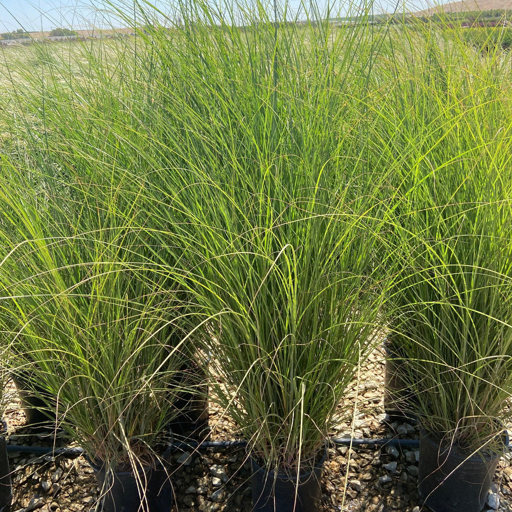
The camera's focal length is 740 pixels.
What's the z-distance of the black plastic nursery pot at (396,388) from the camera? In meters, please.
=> Around 2.16 m.
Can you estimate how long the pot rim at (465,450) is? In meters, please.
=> I'd guess 0.20 m.
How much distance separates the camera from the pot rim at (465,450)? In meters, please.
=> 1.79 m.
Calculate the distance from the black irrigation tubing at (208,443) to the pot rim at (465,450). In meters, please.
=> Close to 0.68 m.
